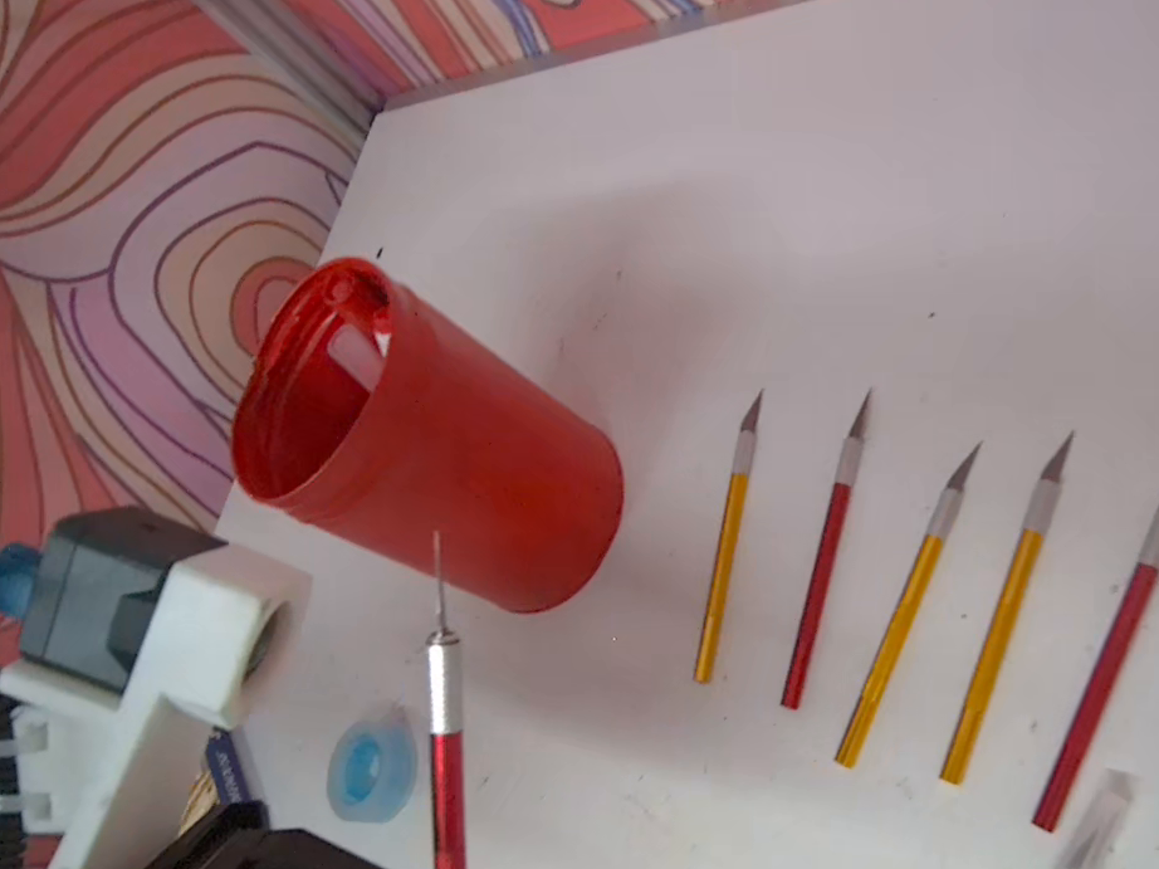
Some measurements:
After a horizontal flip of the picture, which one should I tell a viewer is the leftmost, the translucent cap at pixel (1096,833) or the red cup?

the translucent cap

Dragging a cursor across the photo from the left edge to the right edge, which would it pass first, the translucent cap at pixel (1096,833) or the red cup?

the red cup

